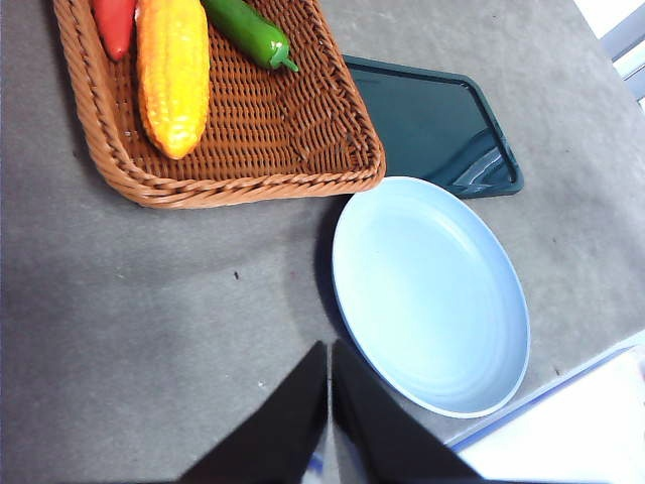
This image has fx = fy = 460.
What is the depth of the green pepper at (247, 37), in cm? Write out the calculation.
Physical size: about 3.1 cm
Endpoints: (238, 48), (264, 18)
Apparent size = sqrt((264 - 238)^2 + (48 - 18)^2) = 40 px
Distance = focal length * physical size / apparent size = 460 * 3.1 / 40 = 35.6 cm
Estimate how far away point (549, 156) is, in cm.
62.2
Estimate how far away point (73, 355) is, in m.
0.246
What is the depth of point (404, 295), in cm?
38.0
